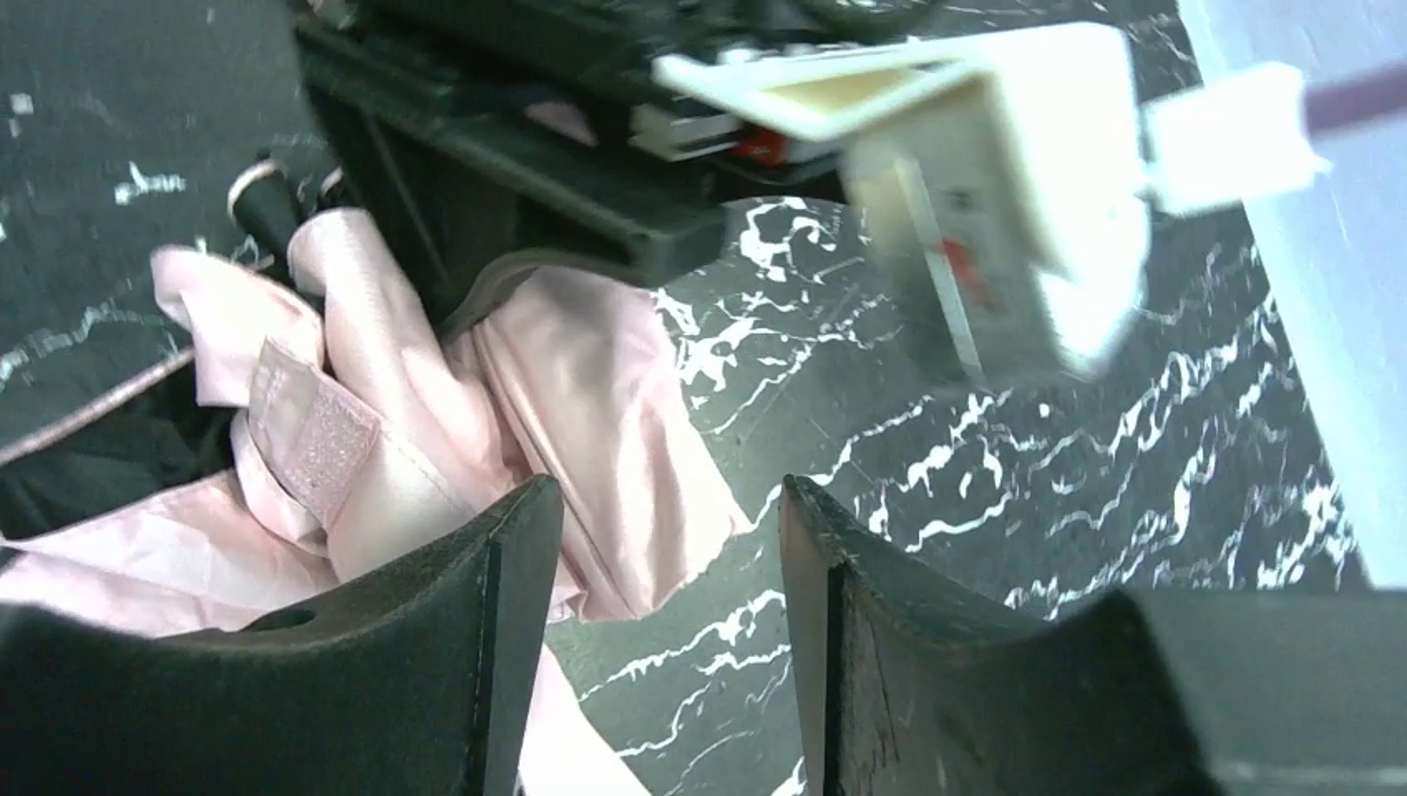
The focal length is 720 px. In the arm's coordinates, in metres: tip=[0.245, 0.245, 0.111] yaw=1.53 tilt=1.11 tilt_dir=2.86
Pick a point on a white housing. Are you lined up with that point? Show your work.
White housing: pixel (996, 183)
Spot straight below the gripper: (612, 498)
Error right in the picture: about 0.009 m
Error up in the picture: about 0.032 m
Picture right, in the arm's axes = (cos(yaw), sin(yaw)) = (cos(1.53), sin(1.53)) = (0.041, 0.999)
Picture up, in the arm's axes = (-sin(yaw), cos(yaw)) = (-0.999, 0.041)
Move = error right * picture right + error up * picture up = 0.009 * (0.041, 0.999) + 0.032 * (-0.999, 0.041) = (-0.032, 0.010) m
Goal = tip + move = (0.245, 0.245) + (-0.032, 0.010) = (0.213, 0.255) m
Distance to move = sqrt((-0.032)^2 + 0.010^2) = 0.034 m
Lined up (within 0.02 m)? 0.034 >= 0.02, so no
